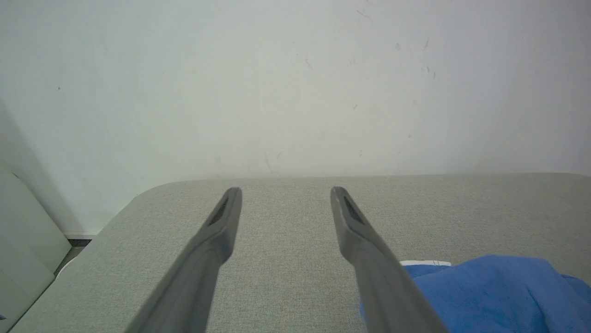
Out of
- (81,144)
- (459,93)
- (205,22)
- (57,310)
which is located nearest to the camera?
(57,310)

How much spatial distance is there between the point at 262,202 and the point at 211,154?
1.020 ft

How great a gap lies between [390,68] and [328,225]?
15.88 inches

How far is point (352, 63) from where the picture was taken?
1.734ft

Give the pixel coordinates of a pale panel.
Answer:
(23, 240)

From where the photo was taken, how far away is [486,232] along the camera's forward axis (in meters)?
0.32

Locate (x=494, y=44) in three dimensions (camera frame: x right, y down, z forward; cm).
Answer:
(46.0, -26.6, 49.8)

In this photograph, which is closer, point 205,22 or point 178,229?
point 178,229

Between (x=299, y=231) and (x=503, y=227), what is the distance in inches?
12.04

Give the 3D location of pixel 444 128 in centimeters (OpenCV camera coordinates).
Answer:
(40.2, -8.5, 60.1)

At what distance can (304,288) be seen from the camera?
0.26 metres

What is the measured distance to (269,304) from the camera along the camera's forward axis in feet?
0.82

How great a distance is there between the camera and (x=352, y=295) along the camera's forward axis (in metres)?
0.25

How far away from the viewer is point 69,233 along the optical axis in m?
0.84

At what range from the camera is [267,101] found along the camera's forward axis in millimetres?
577

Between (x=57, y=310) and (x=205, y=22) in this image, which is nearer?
(x=57, y=310)

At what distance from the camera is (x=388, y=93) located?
0.56 metres

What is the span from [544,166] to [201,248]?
0.98m
